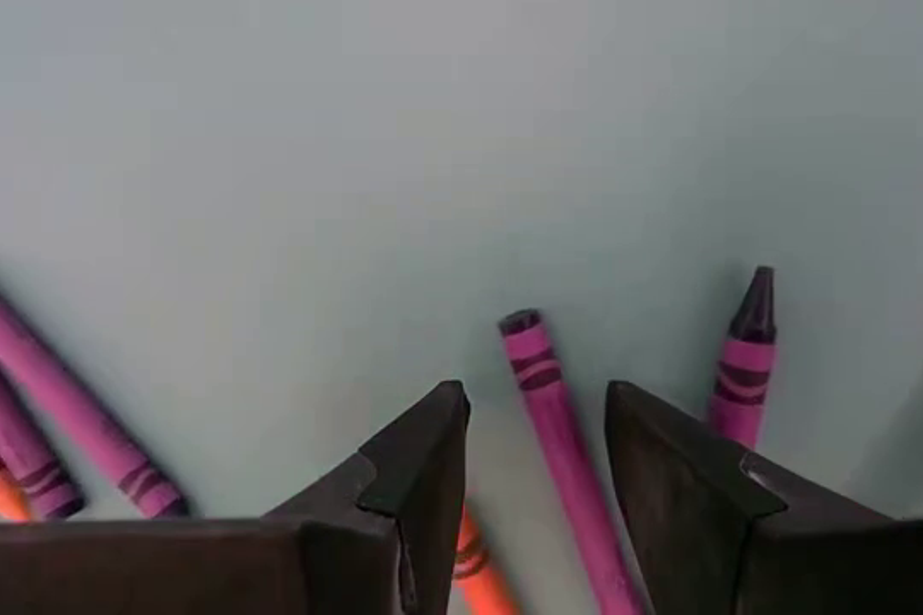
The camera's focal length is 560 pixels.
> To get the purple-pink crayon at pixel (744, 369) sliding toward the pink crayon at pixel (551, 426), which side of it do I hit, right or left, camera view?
right
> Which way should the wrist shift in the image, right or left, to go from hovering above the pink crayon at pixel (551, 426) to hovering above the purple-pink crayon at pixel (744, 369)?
right
